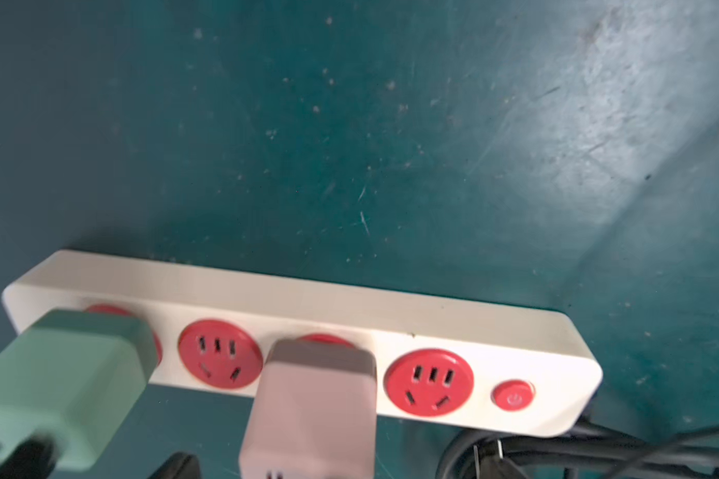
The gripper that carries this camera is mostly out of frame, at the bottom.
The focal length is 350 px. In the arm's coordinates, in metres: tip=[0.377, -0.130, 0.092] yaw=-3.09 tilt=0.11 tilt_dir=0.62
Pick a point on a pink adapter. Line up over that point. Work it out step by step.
Pink adapter: at (312, 423)
Where the gripper would land: (349, 386)
Error right in the image ≈ -0.011 m
Error up in the image ≈ -0.004 m
Image right, in the arm's axes = (cos(yaw), sin(yaw)) = (cos(-3.09), sin(-3.09)) = (-0.999, -0.052)
Image up, in the arm's axes = (-sin(yaw), cos(yaw)) = (0.052, -0.999)
Move = error right * image right + error up * image up = -0.011 * (-0.999, -0.052) + (-0.004) * (0.052, -0.999) = (0.011, 0.005) m
Target = tip + move = (0.377, -0.130) + (0.011, 0.005) = (0.388, -0.125) m
Length of the move = sqrt(0.011^2 + 0.005^2) = 0.012 m
Lined up to begin with (within 0.02 m)? 0.012 < 0.02, so yes
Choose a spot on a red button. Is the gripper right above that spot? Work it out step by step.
Red button: at (514, 395)
Where the gripper would land: (349, 386)
Error right in the image ≈ 0.067 m
Error up in the image ≈ -0.020 m
Image right, in the arm's axes = (cos(yaw), sin(yaw)) = (cos(-3.09), sin(-3.09)) = (-0.999, -0.052)
Image up, in the arm's axes = (-sin(yaw), cos(yaw)) = (0.052, -0.999)
Move = error right * image right + error up * image up = 0.067 * (-0.999, -0.052) + (-0.020) * (0.052, -0.999) = (-0.068, 0.016) m
Target = tip + move = (0.377, -0.130) + (-0.068, 0.016) = (0.309, -0.114) m
Length of the move = sqrt((-0.068)^2 + 0.016^2) = 0.070 m
Lined up (within 0.02 m)? 0.070 >= 0.02, so no
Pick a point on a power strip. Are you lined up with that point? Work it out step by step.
Power strip: at (333, 312)
Where the gripper would land: (349, 386)
Error right in the image ≈ -0.009 m
Error up in the image ≈ 0.008 m
Image right, in the arm's axes = (cos(yaw), sin(yaw)) = (cos(-3.09), sin(-3.09)) = (-0.999, -0.052)
Image up, in the arm's axes = (-sin(yaw), cos(yaw)) = (0.052, -0.999)
Move = error right * image right + error up * image up = -0.009 * (-0.999, -0.052) + 0.008 * (0.052, -0.999) = (0.009, -0.008) m
Target = tip + move = (0.377, -0.130) + (0.009, -0.008) = (0.386, -0.138) m
Length of the move = sqrt(0.009^2 + (-0.008)^2) = 0.012 m
Lined up (within 0.02 m)? 0.012 < 0.02, so yes
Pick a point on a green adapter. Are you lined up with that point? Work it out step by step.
Green adapter: at (47, 392)
Where the gripper would land: (349, 386)
Error right in the image ≈ -0.091 m
Error up in the image ≈ 0.011 m
Image right, in the arm's axes = (cos(yaw), sin(yaw)) = (cos(-3.09), sin(-3.09)) = (-0.999, -0.052)
Image up, in the arm's axes = (-sin(yaw), cos(yaw)) = (0.052, -0.999)
Move = error right * image right + error up * image up = -0.091 * (-0.999, -0.052) + 0.011 * (0.052, -0.999) = (0.091, -0.006) m
Target = tip + move = (0.377, -0.130) + (0.091, -0.006) = (0.468, -0.136) m
Length of the move = sqrt(0.091^2 + (-0.006)^2) = 0.091 m
Lined up (within 0.02 m)? 0.091 >= 0.02, so no
